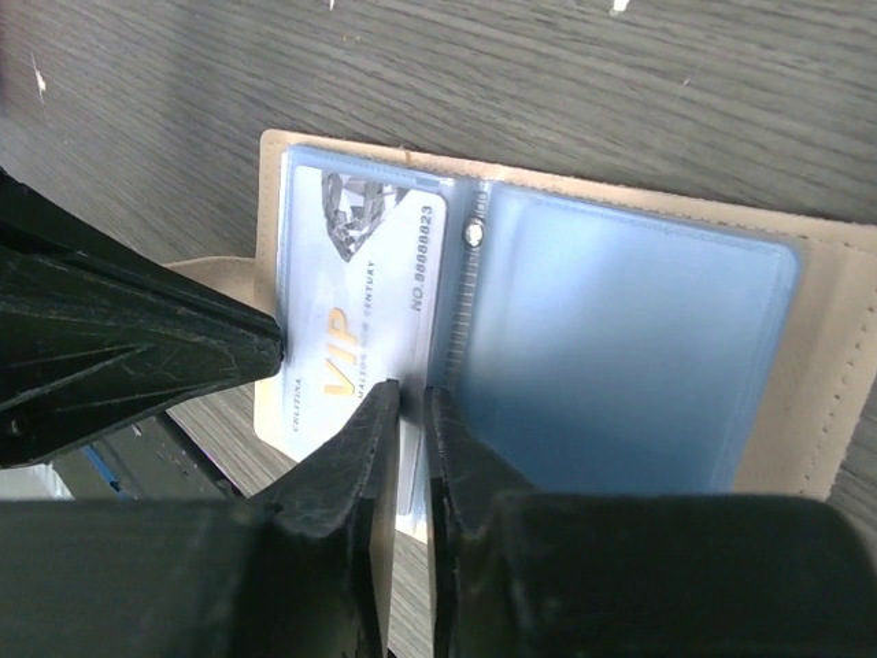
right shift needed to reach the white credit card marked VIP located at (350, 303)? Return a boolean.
false

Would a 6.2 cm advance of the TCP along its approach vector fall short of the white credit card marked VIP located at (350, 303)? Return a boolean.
false

